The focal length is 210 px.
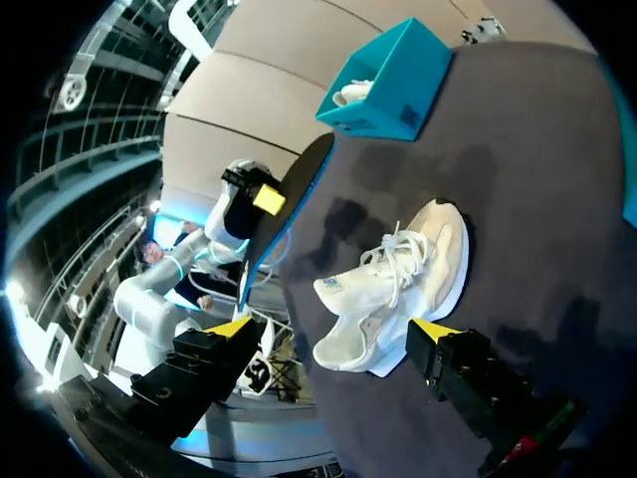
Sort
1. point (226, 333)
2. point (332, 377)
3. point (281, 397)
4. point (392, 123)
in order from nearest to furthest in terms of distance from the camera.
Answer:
1. point (226, 333)
2. point (392, 123)
3. point (332, 377)
4. point (281, 397)

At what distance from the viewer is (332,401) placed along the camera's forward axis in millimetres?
379

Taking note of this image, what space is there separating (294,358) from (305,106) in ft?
8.63

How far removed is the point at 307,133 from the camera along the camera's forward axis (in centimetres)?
151.6

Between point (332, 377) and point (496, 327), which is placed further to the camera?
point (332, 377)

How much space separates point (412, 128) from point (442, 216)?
24.5cm

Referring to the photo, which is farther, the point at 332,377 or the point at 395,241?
the point at 332,377

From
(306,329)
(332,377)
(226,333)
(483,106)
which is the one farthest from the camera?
(306,329)

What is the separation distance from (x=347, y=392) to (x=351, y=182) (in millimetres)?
524

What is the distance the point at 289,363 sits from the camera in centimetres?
225.9

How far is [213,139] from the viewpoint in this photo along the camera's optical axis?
4.208ft

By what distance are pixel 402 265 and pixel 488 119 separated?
28.9 cm

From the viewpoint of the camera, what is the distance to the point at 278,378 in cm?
222.0

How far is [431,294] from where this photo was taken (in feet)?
0.73

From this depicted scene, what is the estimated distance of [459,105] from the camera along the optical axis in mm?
279

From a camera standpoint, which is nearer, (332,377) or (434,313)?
(434,313)

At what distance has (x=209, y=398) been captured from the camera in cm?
5.3

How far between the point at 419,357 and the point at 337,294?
12.5 centimetres

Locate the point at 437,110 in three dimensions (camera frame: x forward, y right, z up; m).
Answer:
(0.328, 0.218, 0.280)

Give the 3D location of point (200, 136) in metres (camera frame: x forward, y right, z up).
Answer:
(1.233, -1.026, 0.843)

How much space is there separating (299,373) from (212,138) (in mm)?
2480

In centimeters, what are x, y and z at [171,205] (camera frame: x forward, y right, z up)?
(163.9, -162.9, 40.1)

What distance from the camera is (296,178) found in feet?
0.76
